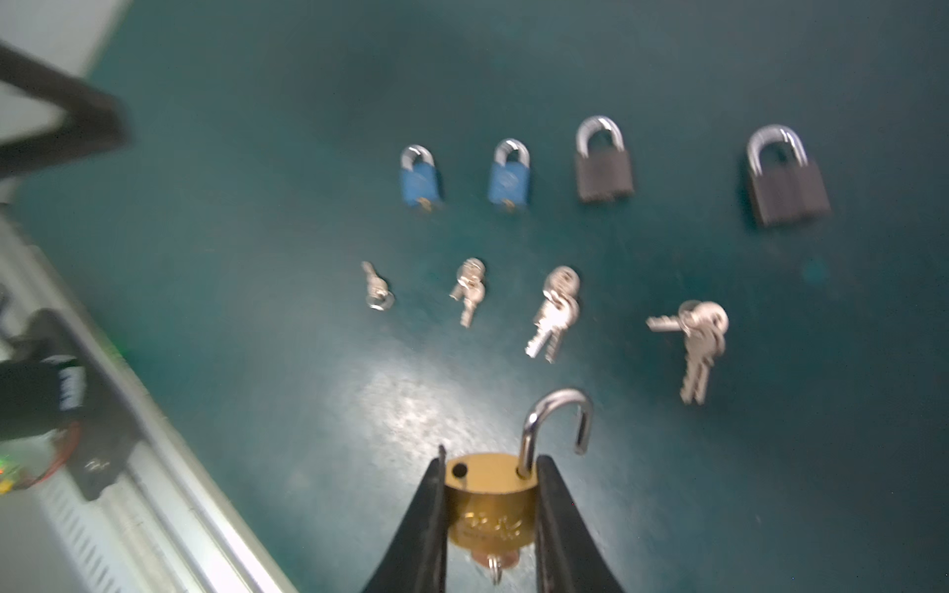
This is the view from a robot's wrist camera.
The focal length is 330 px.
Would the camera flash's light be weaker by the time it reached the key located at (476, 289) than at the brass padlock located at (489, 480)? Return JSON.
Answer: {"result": "yes"}
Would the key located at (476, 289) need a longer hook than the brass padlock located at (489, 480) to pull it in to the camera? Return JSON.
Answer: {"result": "yes"}
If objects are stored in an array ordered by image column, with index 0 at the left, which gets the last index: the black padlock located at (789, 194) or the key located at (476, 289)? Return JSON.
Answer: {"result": "the black padlock"}
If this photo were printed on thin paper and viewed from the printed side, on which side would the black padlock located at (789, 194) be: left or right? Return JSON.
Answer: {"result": "right"}
